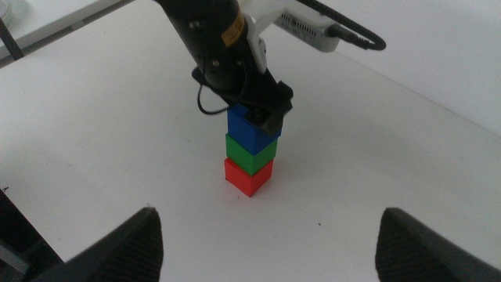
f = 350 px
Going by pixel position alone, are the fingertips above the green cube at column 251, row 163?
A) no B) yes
A
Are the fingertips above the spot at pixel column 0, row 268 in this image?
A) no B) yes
B
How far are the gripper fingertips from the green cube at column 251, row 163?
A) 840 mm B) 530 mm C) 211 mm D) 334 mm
D
